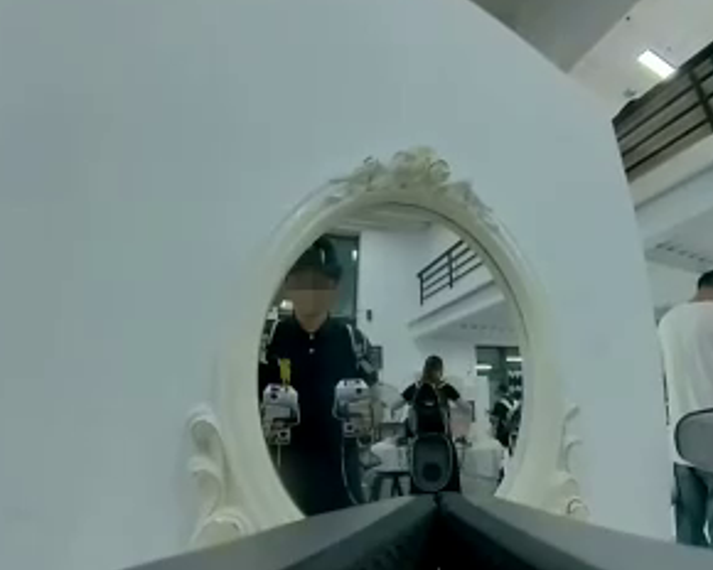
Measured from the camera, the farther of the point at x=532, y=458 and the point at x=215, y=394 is the point at x=532, y=458.
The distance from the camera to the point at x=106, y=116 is 0.581 metres.
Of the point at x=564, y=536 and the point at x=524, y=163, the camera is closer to the point at x=564, y=536.
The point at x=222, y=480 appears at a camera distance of 0.449 metres.
